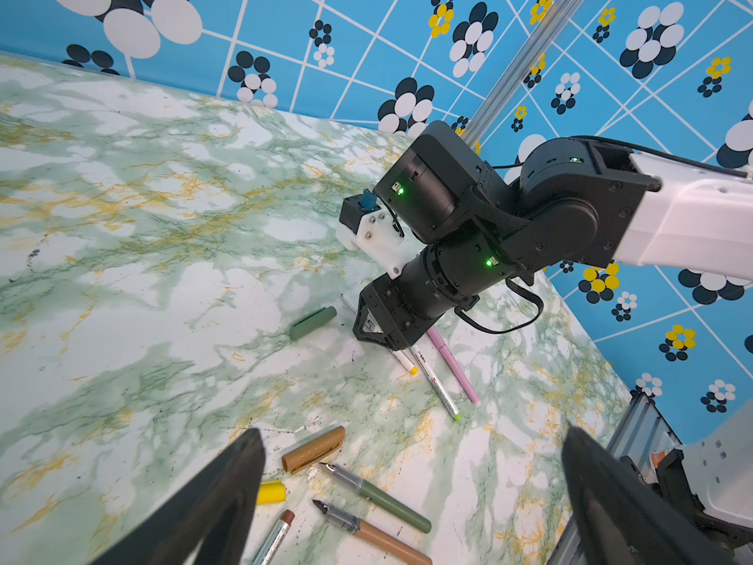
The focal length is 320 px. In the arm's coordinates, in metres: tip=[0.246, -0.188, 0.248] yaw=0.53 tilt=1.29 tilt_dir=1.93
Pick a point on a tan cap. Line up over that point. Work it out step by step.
Tan cap: pixel (315, 448)
Spot straight below the gripper: (246, 538)
Offset right in the picture ≈ 0.036 m
Offset up in the picture ≈ 0.058 m
Picture right, in the arm's axes = (cos(yaw), sin(yaw)) = (cos(0.53), sin(0.53)) = (0.863, 0.506)
Picture up, in the arm's axes = (-sin(yaw), cos(yaw)) = (-0.506, 0.863)
Move = offset right × picture right + offset up × picture up = 0.036 × (0.863, 0.506) + 0.058 × (-0.506, 0.863) = (0.002, 0.068) m
Goal = tip + move = (0.246, -0.188) + (0.002, 0.068) = (0.248, -0.120) m
Distance to move = √(0.002² + 0.068²) = 0.068 m
Lined up to begin with (within 0.02 m)? 0.068 ≥ 0.02, so no
